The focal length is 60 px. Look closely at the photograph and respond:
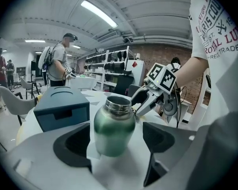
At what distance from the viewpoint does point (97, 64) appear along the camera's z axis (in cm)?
269.5

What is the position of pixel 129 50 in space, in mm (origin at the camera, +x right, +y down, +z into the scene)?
(351, -1535, 1753)

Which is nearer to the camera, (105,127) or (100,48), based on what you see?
(105,127)

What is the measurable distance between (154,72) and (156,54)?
2.500 meters

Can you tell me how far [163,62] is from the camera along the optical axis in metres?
1.699

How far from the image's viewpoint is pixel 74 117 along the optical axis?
144mm

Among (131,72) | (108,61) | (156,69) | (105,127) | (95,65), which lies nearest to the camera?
(105,127)

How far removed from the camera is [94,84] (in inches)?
54.43

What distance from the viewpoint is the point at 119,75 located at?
6.121ft

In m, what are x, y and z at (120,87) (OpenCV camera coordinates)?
(0.041, -0.233, 1.775)

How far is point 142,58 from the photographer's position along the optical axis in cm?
206.8

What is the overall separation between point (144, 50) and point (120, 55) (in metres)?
1.048

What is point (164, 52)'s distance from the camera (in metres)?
1.577

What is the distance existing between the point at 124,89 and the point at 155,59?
1663 mm

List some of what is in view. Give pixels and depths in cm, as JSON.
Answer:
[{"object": "cup", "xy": [114, 121], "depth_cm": 7.4}]

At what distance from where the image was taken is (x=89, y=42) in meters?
2.766

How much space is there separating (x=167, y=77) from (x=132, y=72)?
5.839 feet

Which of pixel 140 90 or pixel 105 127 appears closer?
pixel 105 127
